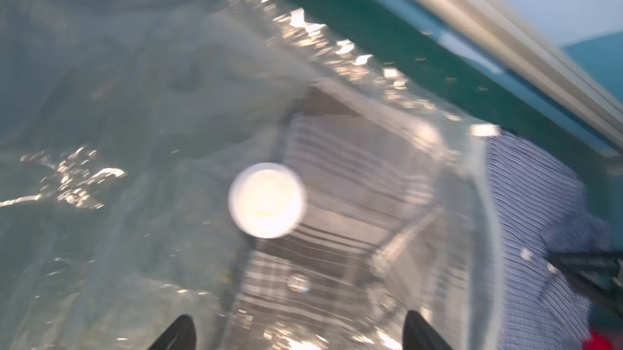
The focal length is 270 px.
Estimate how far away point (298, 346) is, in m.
0.22
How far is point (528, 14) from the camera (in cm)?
32.4
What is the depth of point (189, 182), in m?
0.20
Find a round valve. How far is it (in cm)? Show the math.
Location: (267, 200)
Endpoints: (227, 200), (307, 200)
Size in the image = 307 - 227 = 80 px
Actual size ≈ 6.6 cm
Depth = focal length · actual size / size in the image = 270 · 6.6 / 80 = 22.3 cm
